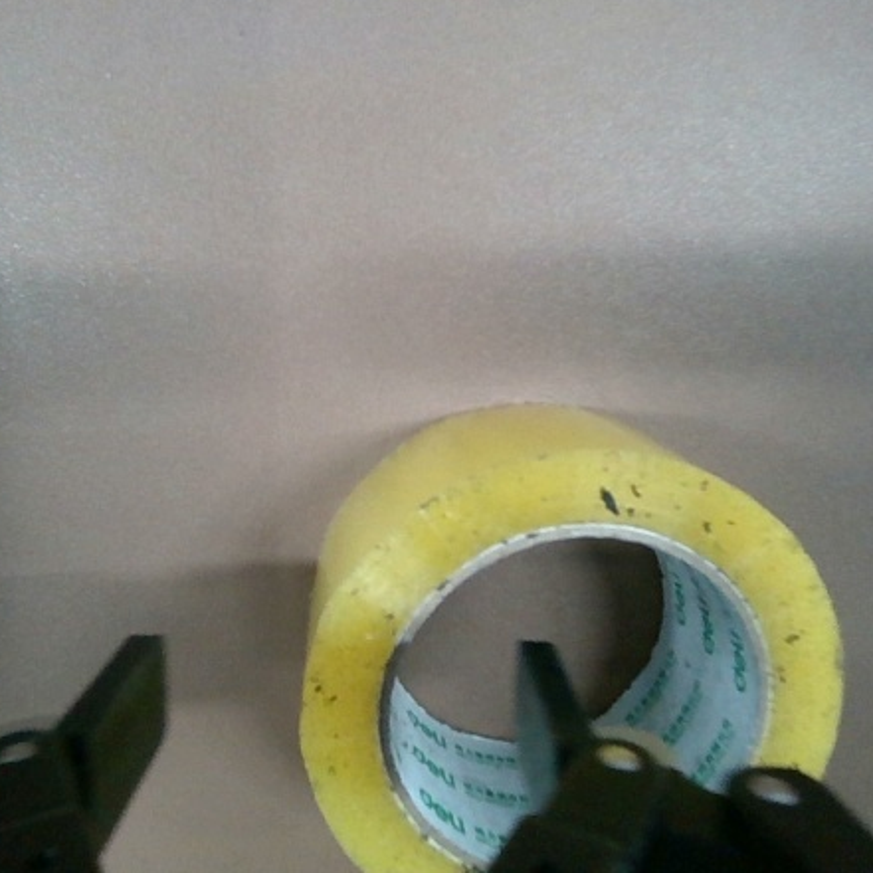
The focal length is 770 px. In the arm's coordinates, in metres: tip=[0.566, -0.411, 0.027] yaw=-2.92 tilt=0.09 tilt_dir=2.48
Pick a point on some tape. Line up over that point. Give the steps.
Tape: at (741, 685)
Where the gripper would land: (340, 696)
Error right in the image ≈ 0.083 m
Error up in the image ≈ 0.005 m
Image right, in the arm's axes = (cos(yaw), sin(yaw)) = (cos(-2.92), sin(-2.92)) = (-0.976, -0.220)
Image up, in the arm's axes = (-sin(yaw), cos(yaw)) = (0.220, -0.976)
Move = error right * image right + error up * image up = 0.083 * (-0.976, -0.220) + 0.005 * (0.220, -0.976) = (-0.080, -0.023) m
Target = tip + move = (0.566, -0.411) + (-0.080, -0.023) = (0.486, -0.434) m
Distance to move = sqrt((-0.080)^2 + (-0.023)^2) = 0.083 m
Already lined up (within 0.02 m)? 0.083 >= 0.02, so no
